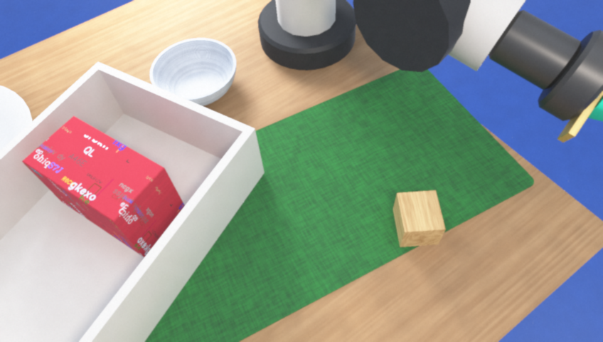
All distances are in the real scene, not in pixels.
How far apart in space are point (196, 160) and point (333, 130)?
155 millimetres

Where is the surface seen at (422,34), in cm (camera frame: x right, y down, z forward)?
(9.9, -11.1, 37.1)

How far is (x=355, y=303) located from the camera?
0.41 metres

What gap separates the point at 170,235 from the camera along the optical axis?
14.55 inches

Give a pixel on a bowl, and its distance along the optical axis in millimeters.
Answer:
(195, 70), 573 millimeters

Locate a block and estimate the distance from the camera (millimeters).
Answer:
[418,219], 413 millimeters

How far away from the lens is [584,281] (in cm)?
115.8

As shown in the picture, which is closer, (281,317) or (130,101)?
(281,317)

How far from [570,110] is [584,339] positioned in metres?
0.96

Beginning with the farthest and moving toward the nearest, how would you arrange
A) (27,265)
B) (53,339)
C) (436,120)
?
(436,120) → (27,265) → (53,339)

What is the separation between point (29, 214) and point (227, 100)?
0.24 m

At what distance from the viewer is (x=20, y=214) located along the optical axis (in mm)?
467

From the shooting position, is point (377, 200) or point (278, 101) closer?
point (377, 200)

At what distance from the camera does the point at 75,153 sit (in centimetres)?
41.6

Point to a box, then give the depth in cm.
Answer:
(107,184), 39.6 cm

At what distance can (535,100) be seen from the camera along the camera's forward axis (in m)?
1.49

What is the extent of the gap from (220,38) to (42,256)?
1.122ft

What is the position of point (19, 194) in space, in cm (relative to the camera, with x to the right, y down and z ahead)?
(-28.2, 2.3, 45.6)

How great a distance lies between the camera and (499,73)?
1.56m

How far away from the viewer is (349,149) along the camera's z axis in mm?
500
